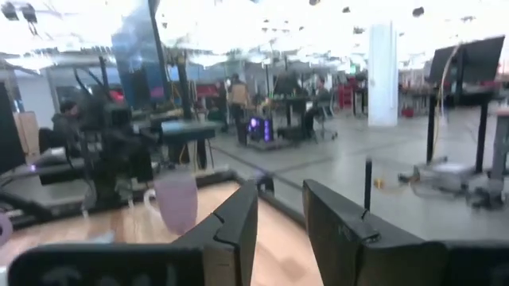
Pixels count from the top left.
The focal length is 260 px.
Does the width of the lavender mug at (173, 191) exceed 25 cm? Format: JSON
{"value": false}
